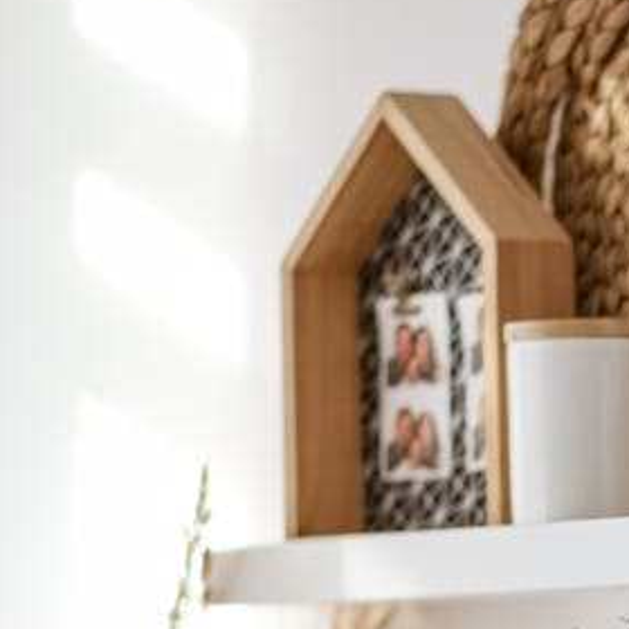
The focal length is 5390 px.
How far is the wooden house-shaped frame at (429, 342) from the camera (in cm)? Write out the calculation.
Edge pixels: (429, 94), (429, 527)
True span ≈ 22.2 cm
Apparent span = 527 - 94 = 433 px
Depth = focal length * true span / apparent span = 5390 * 22.2 / 433 = 276.3 cm
